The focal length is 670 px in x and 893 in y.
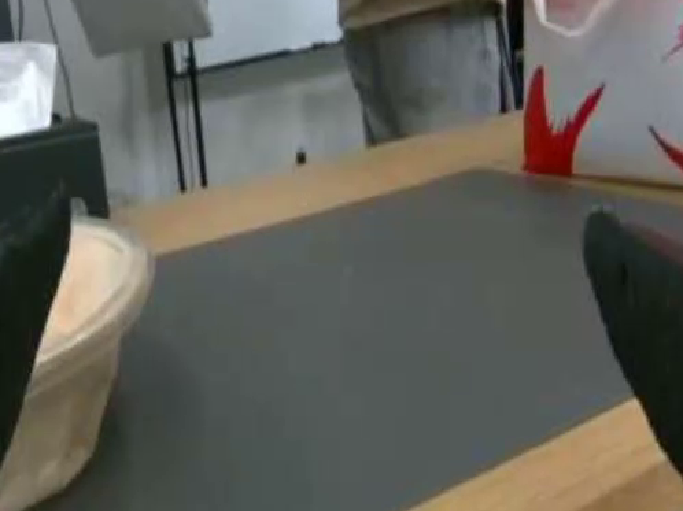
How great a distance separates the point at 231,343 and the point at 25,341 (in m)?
0.330

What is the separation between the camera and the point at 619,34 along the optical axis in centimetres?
58.0

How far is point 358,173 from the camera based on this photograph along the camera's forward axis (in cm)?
82.9

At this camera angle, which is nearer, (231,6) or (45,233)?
(45,233)

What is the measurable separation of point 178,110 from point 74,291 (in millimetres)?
2706

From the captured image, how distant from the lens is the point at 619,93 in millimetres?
601

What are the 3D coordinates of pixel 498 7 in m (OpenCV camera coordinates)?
(0.299, -0.360, 1.311)

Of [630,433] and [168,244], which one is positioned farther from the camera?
[168,244]

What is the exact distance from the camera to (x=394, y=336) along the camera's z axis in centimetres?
42.2

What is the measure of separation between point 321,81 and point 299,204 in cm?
277.5

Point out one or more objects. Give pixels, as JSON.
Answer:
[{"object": "clear lid", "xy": [89, 285]}]

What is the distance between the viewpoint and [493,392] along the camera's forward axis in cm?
35.5

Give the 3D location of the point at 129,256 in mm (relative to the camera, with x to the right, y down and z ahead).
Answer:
(-113, 0, 347)

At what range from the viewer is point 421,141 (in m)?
0.966

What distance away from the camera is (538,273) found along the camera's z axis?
0.489m

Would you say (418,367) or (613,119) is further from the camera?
(613,119)

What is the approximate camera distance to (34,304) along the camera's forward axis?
0.359 feet

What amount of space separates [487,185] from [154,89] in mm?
2546
